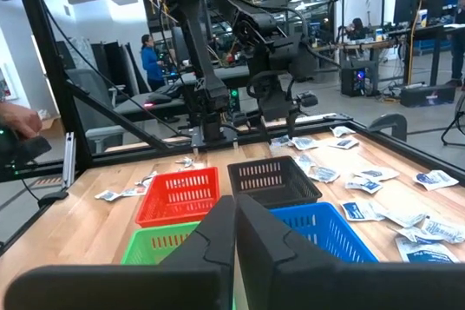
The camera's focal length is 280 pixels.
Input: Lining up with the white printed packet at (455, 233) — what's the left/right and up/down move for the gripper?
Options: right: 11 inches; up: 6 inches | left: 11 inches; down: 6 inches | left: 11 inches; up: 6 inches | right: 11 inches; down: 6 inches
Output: right: 11 inches; down: 6 inches
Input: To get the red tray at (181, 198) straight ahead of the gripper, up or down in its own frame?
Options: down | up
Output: down
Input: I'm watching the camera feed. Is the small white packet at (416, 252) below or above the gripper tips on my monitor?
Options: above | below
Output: below
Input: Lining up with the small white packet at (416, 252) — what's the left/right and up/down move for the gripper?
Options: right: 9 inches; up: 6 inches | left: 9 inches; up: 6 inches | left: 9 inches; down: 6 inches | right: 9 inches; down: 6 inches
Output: right: 9 inches; down: 6 inches
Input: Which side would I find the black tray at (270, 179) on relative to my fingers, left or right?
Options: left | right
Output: right
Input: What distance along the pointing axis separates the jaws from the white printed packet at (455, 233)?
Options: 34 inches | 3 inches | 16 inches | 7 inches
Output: 7 inches
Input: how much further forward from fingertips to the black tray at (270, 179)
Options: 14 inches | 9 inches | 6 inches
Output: 14 inches
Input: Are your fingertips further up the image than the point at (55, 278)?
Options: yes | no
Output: yes
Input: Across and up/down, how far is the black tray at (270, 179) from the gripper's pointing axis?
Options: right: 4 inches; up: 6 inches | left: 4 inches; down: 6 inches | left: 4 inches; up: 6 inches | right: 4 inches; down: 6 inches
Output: right: 4 inches; down: 6 inches
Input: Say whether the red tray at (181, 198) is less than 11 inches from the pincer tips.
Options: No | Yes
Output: No
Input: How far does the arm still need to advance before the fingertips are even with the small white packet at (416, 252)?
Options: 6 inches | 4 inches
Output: 6 inches
